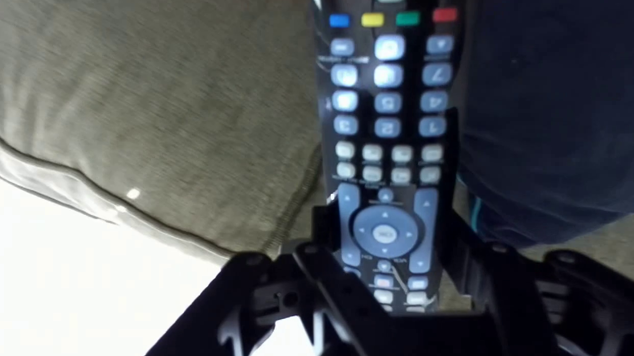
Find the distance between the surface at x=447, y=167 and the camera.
About 12.8 centimeters.
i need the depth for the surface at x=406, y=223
It's roughly 13.8 centimeters from the lens.
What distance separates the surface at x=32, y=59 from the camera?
Somewhere near 33.0 centimeters.
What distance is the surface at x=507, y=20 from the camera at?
Maybe 25.4 centimeters.
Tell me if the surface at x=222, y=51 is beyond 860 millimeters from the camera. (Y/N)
N
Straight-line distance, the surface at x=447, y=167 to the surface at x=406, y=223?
Just about 2.6 centimeters.
